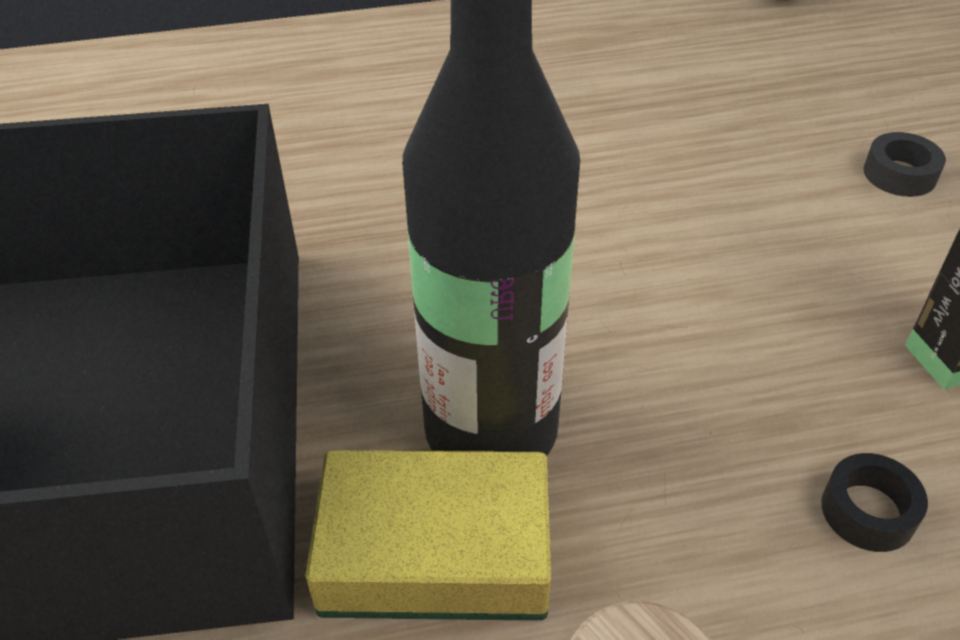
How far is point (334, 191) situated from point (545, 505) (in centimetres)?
32.0

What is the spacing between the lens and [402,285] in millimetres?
623

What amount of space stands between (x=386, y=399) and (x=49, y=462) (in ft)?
0.612

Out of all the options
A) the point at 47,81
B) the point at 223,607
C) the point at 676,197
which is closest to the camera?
the point at 223,607

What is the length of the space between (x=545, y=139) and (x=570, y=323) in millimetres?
231

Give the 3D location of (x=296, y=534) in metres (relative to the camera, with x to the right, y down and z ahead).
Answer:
(-0.095, 0.111, 0.498)

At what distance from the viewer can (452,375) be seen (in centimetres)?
46.5

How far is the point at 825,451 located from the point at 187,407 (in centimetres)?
35.9

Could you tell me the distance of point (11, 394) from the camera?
0.560 metres

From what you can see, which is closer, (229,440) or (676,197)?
(229,440)

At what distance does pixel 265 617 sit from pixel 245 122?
27.6 centimetres

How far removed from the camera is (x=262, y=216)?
1.598 ft

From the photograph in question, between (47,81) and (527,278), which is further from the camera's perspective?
(47,81)

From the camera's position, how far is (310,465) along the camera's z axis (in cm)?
52.7

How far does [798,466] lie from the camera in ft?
1.719

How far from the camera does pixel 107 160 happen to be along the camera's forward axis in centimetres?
56.4

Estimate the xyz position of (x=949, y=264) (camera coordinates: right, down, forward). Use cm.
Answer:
(25.8, -3.0, 52.9)

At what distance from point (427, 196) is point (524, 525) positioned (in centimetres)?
16.6

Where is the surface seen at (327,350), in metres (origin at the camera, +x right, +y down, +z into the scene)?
(-0.093, 0.019, 0.585)

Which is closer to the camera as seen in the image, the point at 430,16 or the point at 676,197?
the point at 676,197

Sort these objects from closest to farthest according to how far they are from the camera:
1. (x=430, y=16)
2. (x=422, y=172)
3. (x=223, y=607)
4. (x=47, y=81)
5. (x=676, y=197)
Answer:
(x=422, y=172) → (x=223, y=607) → (x=676, y=197) → (x=47, y=81) → (x=430, y=16)

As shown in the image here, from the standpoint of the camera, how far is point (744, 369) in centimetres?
57.2

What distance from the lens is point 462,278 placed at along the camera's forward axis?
1.356 feet
